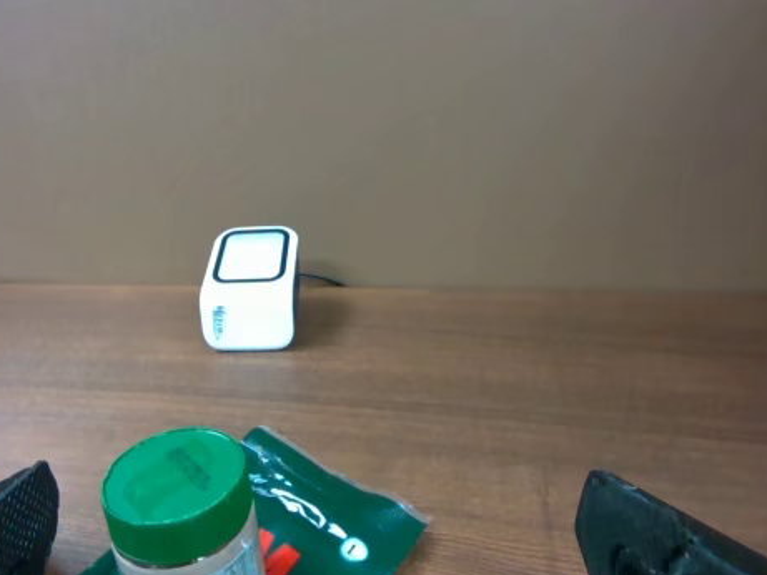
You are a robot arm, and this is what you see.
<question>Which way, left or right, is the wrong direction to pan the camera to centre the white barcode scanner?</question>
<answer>right</answer>
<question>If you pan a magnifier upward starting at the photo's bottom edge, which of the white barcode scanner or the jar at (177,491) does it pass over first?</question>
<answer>the jar</answer>
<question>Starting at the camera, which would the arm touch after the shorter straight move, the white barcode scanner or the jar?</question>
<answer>the jar</answer>
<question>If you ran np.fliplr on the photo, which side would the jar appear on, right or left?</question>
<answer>right</answer>
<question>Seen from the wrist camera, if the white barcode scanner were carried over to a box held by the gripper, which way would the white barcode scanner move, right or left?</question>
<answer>right</answer>
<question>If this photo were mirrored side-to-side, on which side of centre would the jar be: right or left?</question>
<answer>right</answer>
